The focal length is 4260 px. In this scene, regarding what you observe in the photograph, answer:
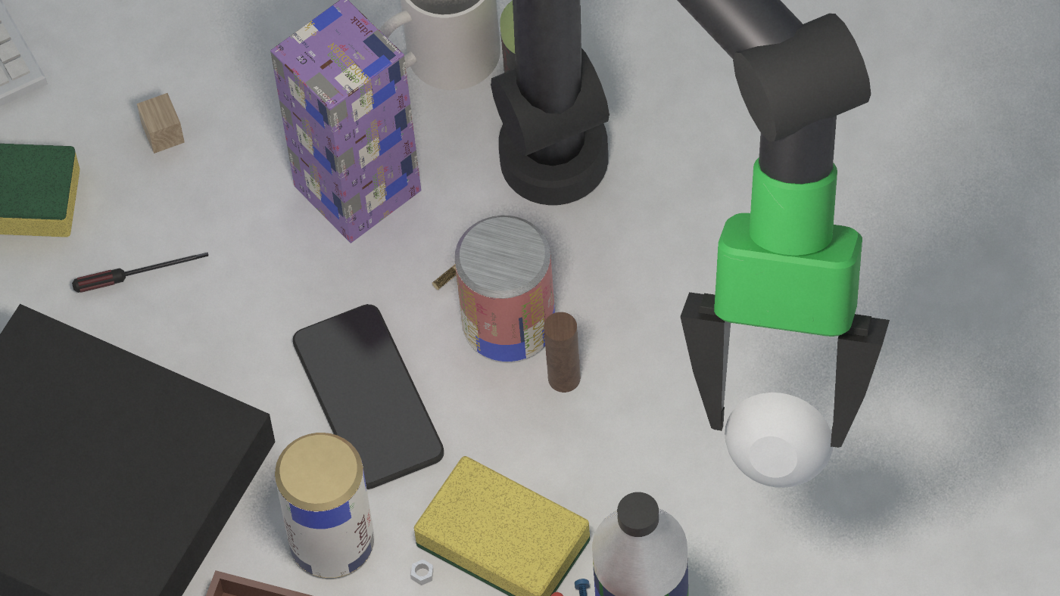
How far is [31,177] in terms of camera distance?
134.68 inches

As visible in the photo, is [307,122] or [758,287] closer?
[758,287]

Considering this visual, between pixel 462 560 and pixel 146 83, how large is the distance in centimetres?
52.5

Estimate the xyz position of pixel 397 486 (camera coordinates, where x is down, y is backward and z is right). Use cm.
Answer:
(14.7, -330.6, -10.3)

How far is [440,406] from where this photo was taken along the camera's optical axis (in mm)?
3340

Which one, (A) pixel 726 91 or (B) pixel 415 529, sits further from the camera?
(A) pixel 726 91

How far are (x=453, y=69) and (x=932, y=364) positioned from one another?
0.462 m

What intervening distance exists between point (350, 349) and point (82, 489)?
24.8 cm

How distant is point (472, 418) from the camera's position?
333.3 centimetres

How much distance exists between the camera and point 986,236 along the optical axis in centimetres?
339.5

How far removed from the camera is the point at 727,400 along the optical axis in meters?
3.332

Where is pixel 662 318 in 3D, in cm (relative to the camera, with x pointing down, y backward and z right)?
(1.6, -337.1, 10.5)

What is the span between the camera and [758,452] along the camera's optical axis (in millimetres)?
3081

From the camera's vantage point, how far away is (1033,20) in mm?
3495

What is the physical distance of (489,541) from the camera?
3245 mm

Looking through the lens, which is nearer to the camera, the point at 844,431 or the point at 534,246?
the point at 844,431

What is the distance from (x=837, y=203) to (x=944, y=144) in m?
0.103
